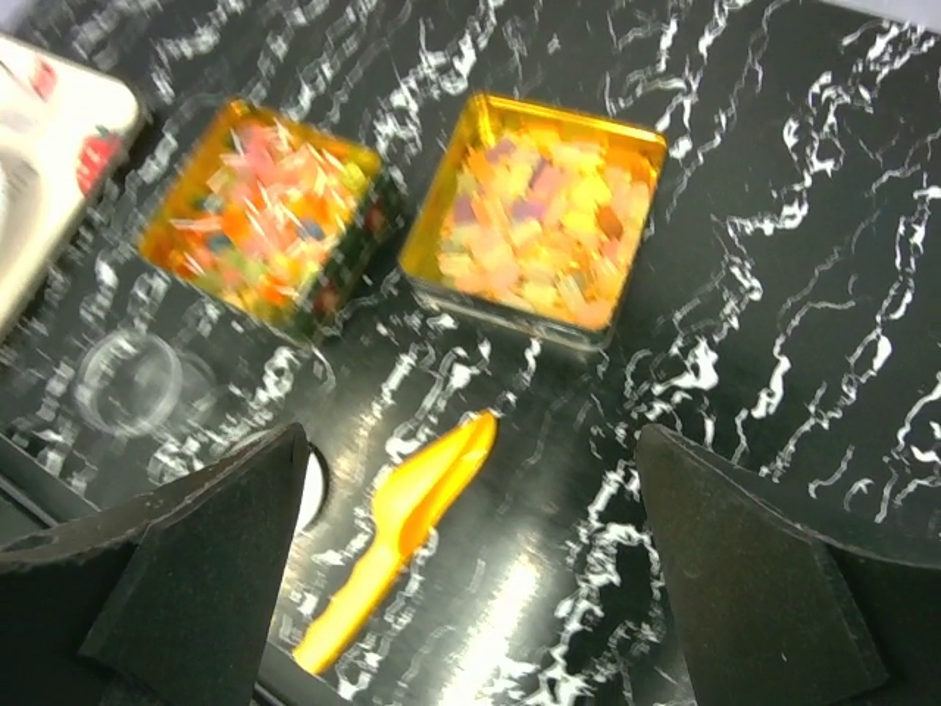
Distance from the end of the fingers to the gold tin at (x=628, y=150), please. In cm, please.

Approximately 40.1 centimeters

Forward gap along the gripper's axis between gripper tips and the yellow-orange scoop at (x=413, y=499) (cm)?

Approximately 10.0 centimeters

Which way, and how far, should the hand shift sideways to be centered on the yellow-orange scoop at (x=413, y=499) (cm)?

4.1 centimeters to the left

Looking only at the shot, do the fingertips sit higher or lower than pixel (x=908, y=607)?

Higher

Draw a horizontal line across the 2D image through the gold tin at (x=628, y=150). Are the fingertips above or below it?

Below

